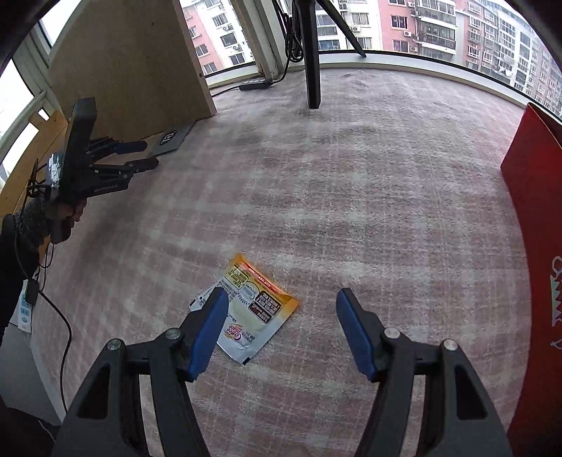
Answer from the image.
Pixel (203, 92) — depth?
It's about 10.3 inches away.

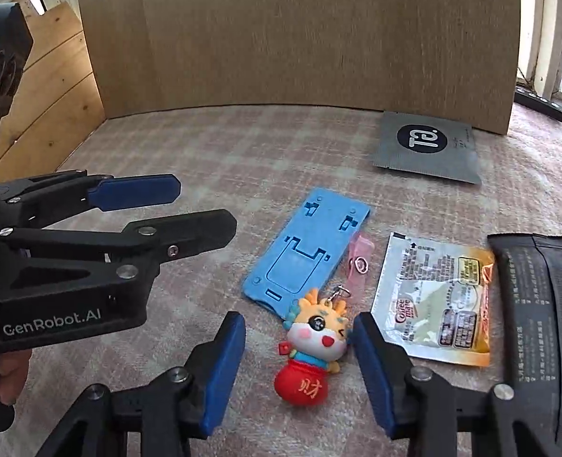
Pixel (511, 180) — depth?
It's about 6.0 inches away.

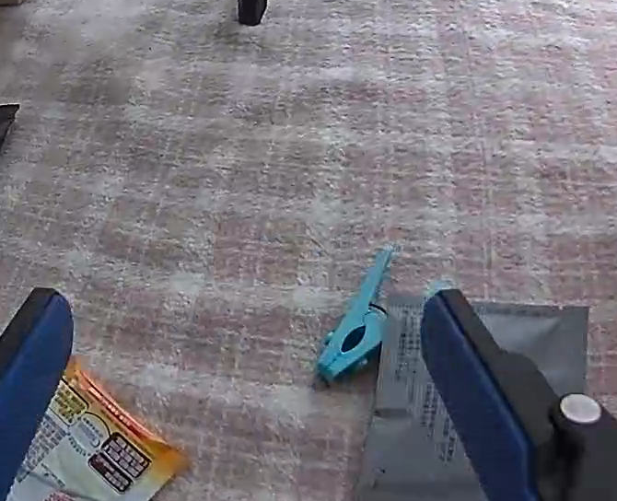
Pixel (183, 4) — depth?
It's about 12.0 inches away.

